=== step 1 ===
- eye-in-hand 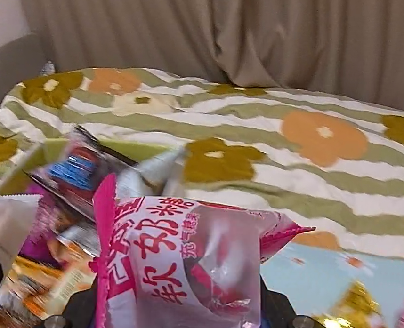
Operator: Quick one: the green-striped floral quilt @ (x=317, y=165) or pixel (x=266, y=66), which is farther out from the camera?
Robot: pixel (x=266, y=66)
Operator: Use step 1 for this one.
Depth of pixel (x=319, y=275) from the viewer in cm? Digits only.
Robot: 33.8
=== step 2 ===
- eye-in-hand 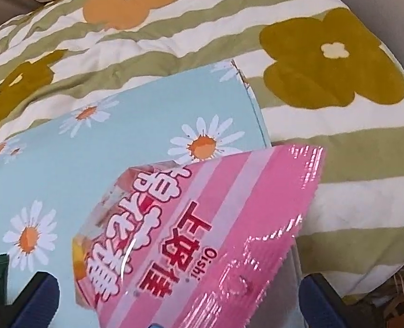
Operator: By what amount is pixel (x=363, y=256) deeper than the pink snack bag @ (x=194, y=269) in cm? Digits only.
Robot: 25.9
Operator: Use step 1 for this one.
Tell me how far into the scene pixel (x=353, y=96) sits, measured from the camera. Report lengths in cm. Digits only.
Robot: 122.6
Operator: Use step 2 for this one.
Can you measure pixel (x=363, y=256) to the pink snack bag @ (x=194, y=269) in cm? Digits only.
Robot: 36.3
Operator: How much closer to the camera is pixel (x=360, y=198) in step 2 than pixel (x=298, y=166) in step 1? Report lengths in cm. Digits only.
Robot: 42.8
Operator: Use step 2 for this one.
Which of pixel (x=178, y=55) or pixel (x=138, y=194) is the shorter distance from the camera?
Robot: pixel (x=138, y=194)
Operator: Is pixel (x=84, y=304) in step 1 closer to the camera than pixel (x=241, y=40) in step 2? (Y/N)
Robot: Y.
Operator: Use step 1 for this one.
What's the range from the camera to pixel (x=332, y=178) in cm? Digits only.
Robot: 73.3
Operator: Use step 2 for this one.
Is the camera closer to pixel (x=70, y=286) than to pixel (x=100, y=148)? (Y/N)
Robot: Y.
